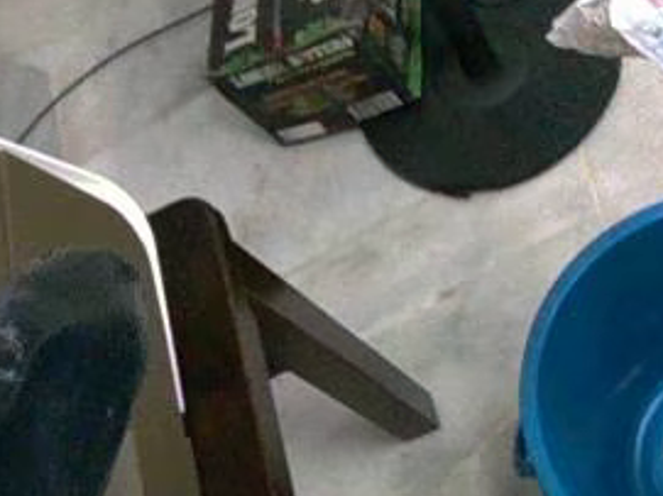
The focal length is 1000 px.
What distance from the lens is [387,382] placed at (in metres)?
0.824

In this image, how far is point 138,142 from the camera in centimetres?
117.3

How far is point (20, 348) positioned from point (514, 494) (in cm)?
83.8

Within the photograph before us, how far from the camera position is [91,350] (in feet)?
0.283

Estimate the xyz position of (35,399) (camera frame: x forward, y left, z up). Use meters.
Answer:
(0.073, 0.021, -0.011)

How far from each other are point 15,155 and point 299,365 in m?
0.354

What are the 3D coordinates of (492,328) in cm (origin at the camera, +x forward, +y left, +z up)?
(92.2, -15.1, -7.6)

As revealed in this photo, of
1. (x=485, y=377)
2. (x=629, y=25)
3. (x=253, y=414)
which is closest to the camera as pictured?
(x=629, y=25)

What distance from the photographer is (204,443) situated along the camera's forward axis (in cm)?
51.7

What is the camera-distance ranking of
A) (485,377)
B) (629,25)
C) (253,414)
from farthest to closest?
(485,377)
(253,414)
(629,25)

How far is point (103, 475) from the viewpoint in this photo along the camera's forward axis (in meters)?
0.097

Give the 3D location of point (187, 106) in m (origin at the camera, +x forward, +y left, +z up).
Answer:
(1.166, 0.167, 0.164)

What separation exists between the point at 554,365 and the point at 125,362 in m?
0.608

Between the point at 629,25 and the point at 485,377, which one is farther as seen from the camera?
the point at 485,377

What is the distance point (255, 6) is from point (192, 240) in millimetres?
489

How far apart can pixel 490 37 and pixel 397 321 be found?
1.017 ft

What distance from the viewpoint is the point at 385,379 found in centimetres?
82.0

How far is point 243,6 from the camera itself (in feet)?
3.337

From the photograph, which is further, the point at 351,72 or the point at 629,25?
the point at 351,72

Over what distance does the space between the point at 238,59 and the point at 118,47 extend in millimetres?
315

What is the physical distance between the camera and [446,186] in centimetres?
98.5

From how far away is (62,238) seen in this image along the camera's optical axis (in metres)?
0.416

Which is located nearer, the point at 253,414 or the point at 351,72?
the point at 253,414
